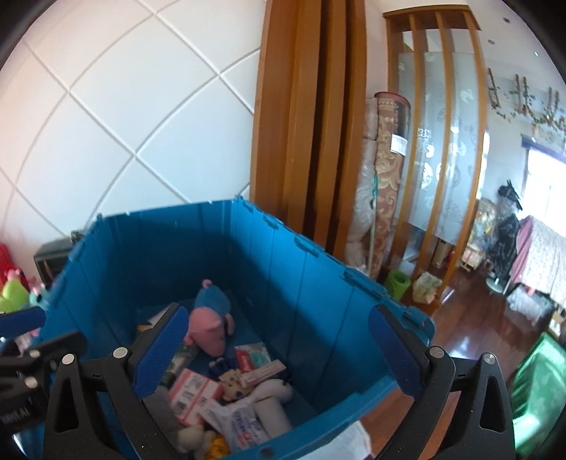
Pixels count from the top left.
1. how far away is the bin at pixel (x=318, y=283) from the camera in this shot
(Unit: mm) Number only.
320
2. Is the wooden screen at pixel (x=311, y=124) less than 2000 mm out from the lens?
Yes
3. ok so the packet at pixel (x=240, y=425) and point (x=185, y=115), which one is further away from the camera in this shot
point (x=185, y=115)
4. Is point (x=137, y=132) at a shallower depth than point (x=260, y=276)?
No
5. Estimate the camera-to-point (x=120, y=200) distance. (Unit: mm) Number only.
625
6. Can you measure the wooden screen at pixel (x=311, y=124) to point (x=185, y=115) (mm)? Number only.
460
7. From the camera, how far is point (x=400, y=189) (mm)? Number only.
1124
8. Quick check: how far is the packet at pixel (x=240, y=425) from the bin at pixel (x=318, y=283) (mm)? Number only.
272
